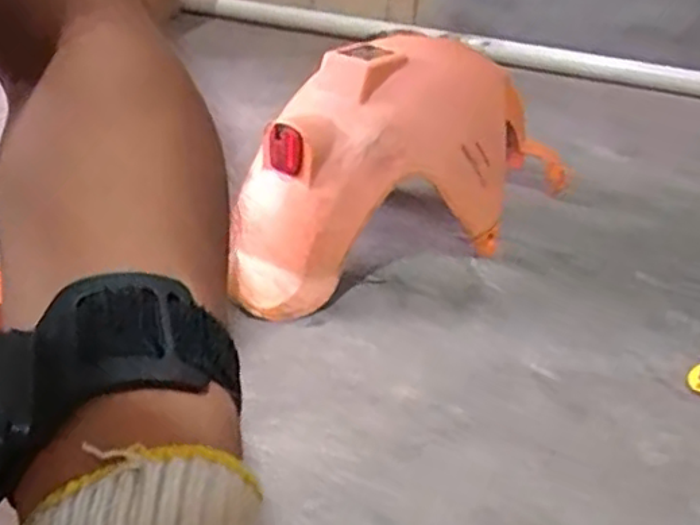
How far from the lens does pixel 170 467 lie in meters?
0.155

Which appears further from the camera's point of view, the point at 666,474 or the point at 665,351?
the point at 665,351

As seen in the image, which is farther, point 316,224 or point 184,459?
point 316,224

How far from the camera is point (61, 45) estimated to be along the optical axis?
0.822 feet

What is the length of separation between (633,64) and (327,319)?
2.523ft

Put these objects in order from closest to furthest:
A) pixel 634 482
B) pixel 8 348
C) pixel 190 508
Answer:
1. pixel 190 508
2. pixel 8 348
3. pixel 634 482

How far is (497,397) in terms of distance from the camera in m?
0.579

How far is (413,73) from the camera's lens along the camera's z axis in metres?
0.654

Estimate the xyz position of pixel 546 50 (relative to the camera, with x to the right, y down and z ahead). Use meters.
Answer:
(0.318, -0.342, 1.240)

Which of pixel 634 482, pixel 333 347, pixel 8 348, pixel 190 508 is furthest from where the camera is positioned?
pixel 333 347

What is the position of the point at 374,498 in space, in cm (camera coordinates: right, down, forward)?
(1.6, 15.1, 48.9)

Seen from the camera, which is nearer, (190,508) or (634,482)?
(190,508)

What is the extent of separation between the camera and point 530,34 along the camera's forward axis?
47.12 inches

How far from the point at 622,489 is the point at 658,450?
0.053 m

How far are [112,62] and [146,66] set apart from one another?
0.011m

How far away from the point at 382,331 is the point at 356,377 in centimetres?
7.2

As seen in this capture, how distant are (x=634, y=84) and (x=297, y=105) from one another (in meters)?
0.756

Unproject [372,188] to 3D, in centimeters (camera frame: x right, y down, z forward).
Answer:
(2.0, -6.3, 65.2)

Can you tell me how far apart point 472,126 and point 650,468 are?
32.4 cm

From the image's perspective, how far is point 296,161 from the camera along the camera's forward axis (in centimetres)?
63.1

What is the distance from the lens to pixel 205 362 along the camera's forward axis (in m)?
0.183

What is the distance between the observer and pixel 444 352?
24.62 inches

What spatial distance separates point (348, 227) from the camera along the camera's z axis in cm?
65.3
